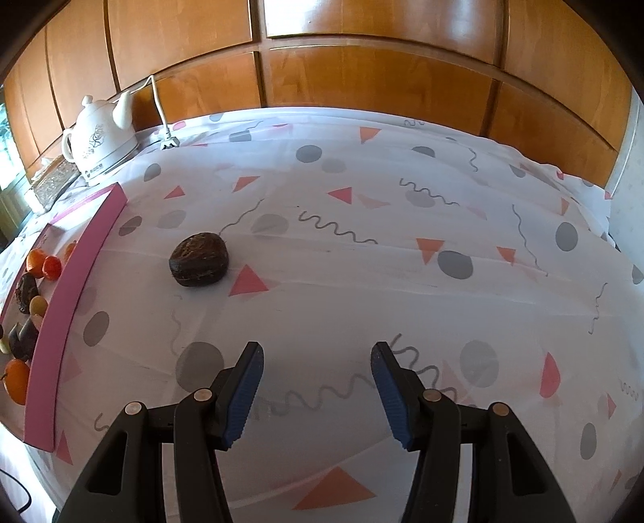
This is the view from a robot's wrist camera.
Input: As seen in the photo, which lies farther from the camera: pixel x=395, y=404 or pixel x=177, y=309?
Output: pixel x=177, y=309
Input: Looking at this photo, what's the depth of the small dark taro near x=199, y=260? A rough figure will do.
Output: about 14 cm
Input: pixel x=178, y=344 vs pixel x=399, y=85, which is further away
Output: pixel x=399, y=85
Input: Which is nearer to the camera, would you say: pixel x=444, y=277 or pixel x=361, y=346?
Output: pixel x=361, y=346
